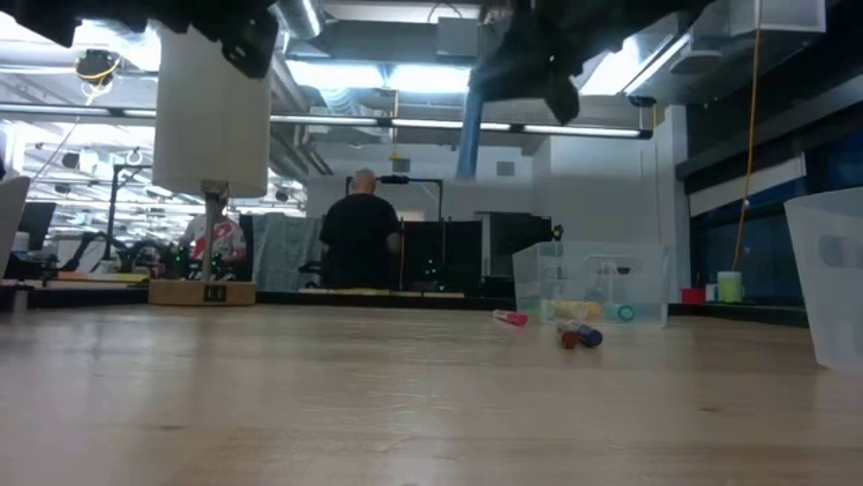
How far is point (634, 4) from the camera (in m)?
0.387
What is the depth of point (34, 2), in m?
0.319
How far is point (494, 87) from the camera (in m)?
0.442
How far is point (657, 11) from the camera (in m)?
0.395
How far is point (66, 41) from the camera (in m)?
0.343
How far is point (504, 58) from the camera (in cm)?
41.5
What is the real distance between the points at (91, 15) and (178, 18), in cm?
7.3
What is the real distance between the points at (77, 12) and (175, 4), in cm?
7.8
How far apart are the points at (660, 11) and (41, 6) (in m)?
0.500
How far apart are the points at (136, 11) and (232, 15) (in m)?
0.069
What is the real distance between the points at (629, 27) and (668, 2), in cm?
3.7
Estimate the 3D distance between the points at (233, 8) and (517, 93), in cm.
26.0
